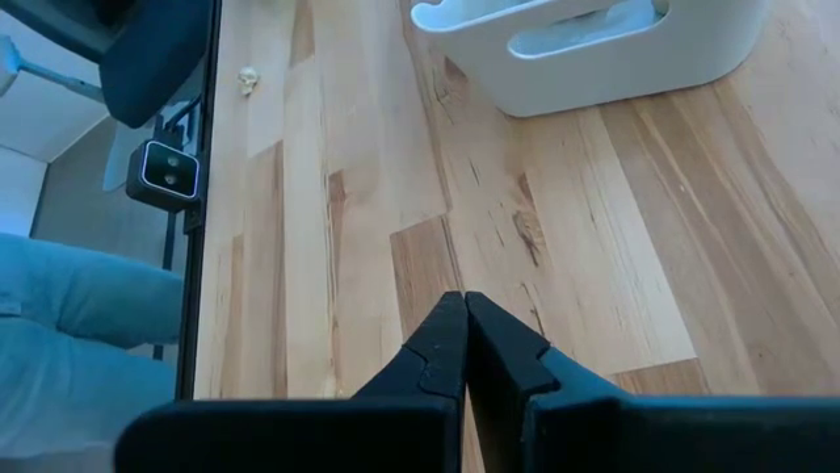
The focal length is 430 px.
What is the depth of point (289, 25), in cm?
39.3
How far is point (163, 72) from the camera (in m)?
1.268
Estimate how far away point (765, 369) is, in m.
0.154
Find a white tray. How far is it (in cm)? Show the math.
Position in the image: (592, 53)
Endpoints: (449, 58), (744, 58)
Apparent size = 744 - 449 = 295 px
True size ~ 12.6 cm
Depth = focal length * true size / apparent size = 430 * 12.6 / 295 = 18.4 cm
